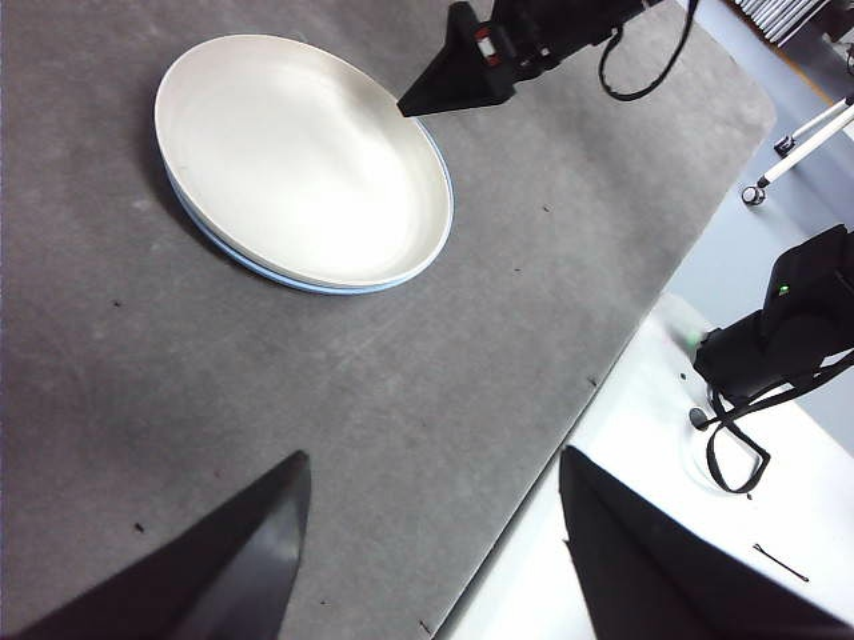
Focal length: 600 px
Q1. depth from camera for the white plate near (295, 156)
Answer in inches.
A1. I'd estimate 17.2 inches.

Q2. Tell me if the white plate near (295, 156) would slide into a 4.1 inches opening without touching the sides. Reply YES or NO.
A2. NO

